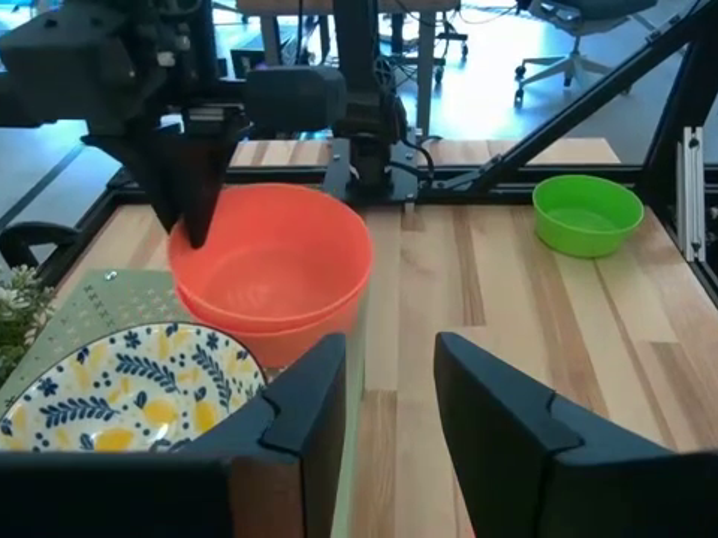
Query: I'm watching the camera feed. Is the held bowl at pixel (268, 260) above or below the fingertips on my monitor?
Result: Above.
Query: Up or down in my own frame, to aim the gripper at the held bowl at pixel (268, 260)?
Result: Down.
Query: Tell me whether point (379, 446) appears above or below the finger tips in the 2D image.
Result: Below.
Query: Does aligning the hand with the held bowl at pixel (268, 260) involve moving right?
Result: No.
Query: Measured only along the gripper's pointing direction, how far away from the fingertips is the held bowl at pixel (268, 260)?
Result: 20.9 centimeters.
